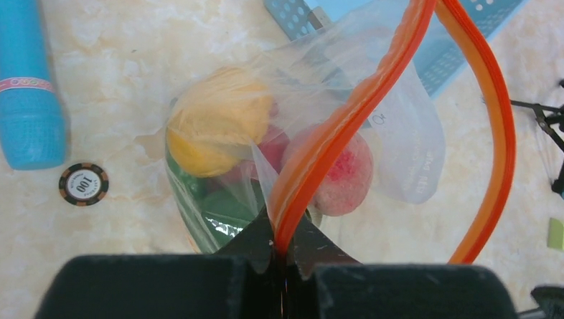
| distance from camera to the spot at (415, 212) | 39.9 centimeters |
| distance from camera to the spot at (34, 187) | 27.1 centimeters |
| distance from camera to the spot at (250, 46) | 35.1 centimeters |
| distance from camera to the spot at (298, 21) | 32.5 centimeters |
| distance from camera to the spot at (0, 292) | 25.6 centimeters |
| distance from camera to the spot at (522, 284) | 44.7 centimeters |
